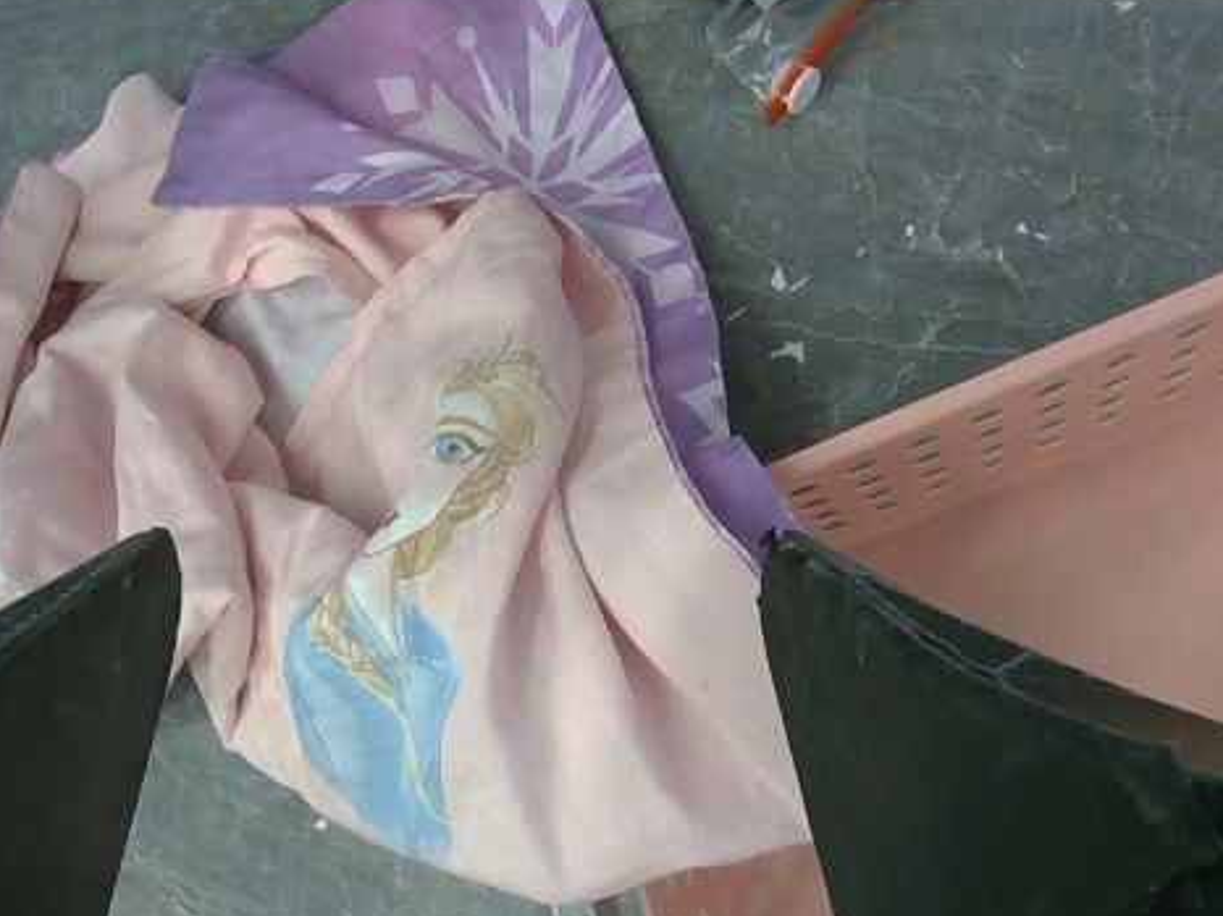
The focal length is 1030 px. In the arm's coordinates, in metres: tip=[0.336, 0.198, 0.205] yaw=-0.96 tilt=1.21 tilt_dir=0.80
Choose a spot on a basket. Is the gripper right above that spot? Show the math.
Basket: at (1103, 502)
Going straight down, the gripper lands at: (649, 603)
Gap right in the image ≈ 0.101 m
Gap up in the image ≈ 0.032 m
Image right, in the arm's axes = (cos(yaw), sin(yaw)) = (cos(-0.96), sin(-0.96)) = (0.574, -0.819)
Image up, in the arm's axes = (-sin(yaw), cos(yaw)) = (0.819, 0.574)
Move = gap right * image right + gap up * image up = 0.101 * (0.574, -0.819) + 0.032 * (0.819, 0.574) = (0.084, -0.064) m
Goal = tip + move = (0.336, 0.198) + (0.084, -0.064) = (0.420, 0.134) m
Distance to move = sqrt(0.084^2 + (-0.064)^2) = 0.106 m
Lined up (within 0.02 m)? 0.106 >= 0.02, so no
